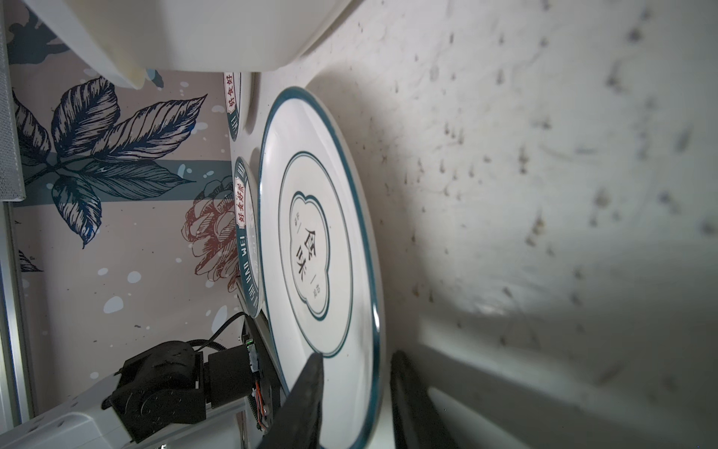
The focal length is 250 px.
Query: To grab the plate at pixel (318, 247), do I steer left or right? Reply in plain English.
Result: With respect to the fingers, the plate at pixel (318, 247) is located on the left.
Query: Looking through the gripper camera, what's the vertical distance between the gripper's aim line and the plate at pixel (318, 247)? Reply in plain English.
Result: On the wrist cam picture, the plate at pixel (318, 247) is away from where the fingers aim, vertically, by 1.1cm up.
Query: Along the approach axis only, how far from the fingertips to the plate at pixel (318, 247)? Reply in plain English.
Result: The gripper's remaining advance to be level with the plate at pixel (318, 247) is 6.0cm.
